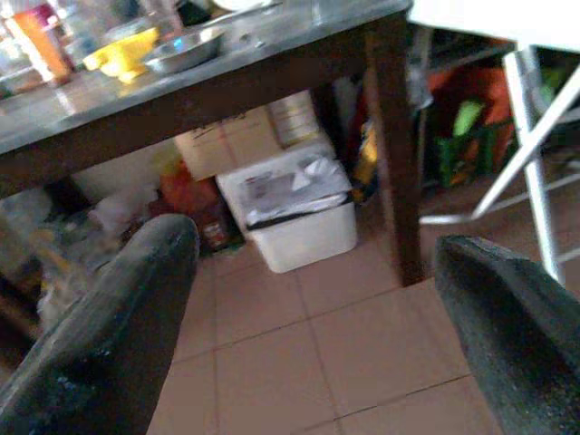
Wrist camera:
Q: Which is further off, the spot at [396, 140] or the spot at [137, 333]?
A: the spot at [396, 140]
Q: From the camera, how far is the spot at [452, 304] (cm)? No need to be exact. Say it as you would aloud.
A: nine centimetres
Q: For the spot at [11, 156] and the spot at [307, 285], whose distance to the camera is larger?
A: the spot at [307, 285]
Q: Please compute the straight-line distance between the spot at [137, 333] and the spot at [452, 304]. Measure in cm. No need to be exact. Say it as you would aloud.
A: seven centimetres
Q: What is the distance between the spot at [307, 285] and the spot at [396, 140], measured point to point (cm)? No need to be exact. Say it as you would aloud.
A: fifty-five centimetres
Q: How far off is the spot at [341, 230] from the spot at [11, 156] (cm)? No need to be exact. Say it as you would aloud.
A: seventy-nine centimetres
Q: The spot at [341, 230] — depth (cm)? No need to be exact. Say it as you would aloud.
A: one hundred nine centimetres
